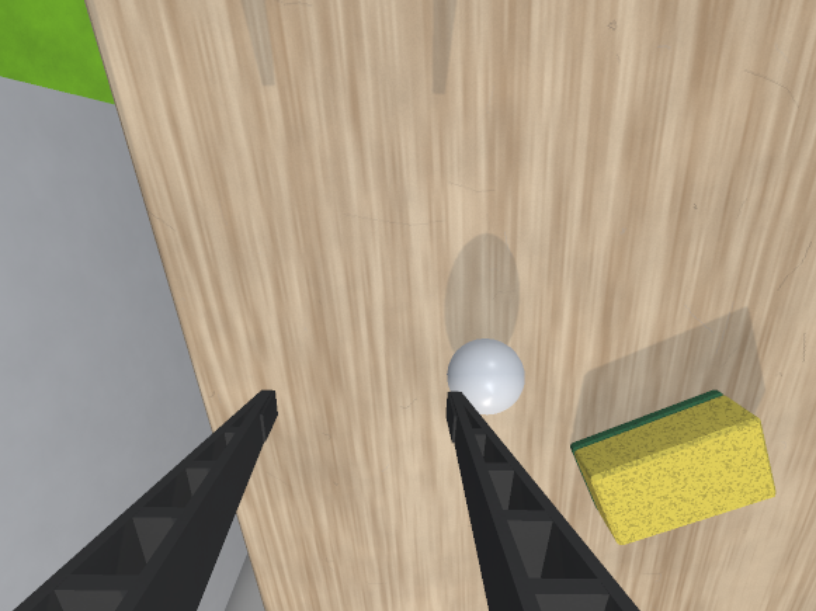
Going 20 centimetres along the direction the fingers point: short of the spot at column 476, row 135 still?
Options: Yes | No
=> No
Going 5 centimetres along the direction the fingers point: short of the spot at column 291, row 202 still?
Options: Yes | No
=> Yes
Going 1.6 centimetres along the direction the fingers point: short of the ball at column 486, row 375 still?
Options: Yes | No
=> Yes
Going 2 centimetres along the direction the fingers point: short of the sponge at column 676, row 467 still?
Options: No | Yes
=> Yes
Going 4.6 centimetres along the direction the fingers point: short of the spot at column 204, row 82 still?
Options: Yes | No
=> Yes
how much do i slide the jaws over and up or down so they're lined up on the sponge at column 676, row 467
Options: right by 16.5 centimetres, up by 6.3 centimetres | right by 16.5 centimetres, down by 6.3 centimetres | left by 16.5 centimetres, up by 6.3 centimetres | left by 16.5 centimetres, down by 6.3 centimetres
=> right by 16.5 centimetres, down by 6.3 centimetres
